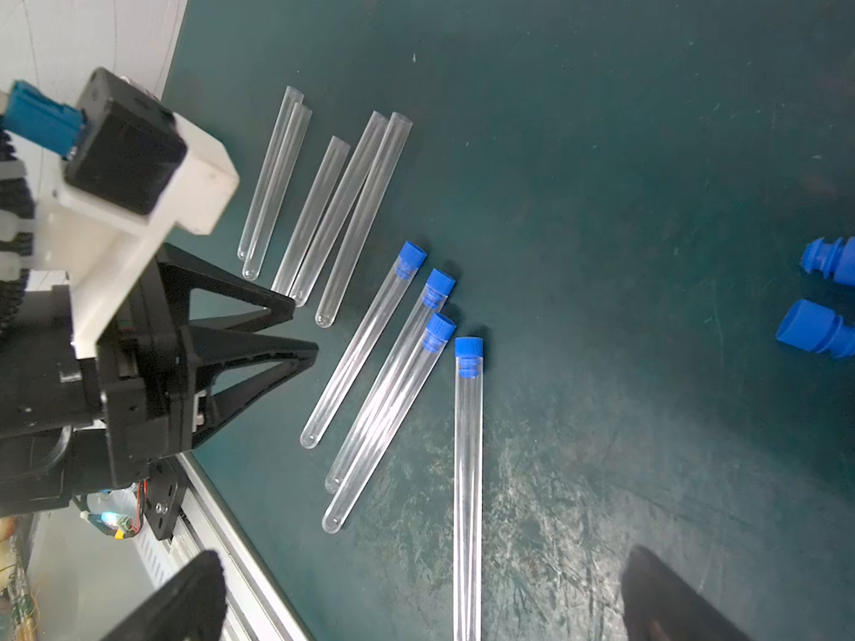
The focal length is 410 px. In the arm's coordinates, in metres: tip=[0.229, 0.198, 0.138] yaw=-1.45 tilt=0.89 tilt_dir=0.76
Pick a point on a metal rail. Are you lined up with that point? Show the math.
Metal rail: at (253, 593)
Going straight down, the gripper lands at: (581, 503)
Offset right in the image ≈ -0.260 m
Offset up in the image ≈ -0.089 m
Image right, in the arm's axes = (cos(yaw), sin(yaw)) = (cos(-1.45), sin(-1.45)) = (0.121, -0.993)
Image up, in the arm's axes = (-sin(yaw), cos(yaw)) = (0.993, 0.121)
Move = offset right × image right + offset up × image up = -0.260 × (0.121, -0.993) + (-0.089) × (0.993, 0.121) = (-0.120, 0.247) m
Target = tip + move = (0.229, 0.198) + (-0.120, 0.247) = (0.109, 0.445) m
Length of the move = √((-0.120)² + 0.247²) = 0.275 m
Lined up (within 0.02 m)? 0.275 ≥ 0.02, so no
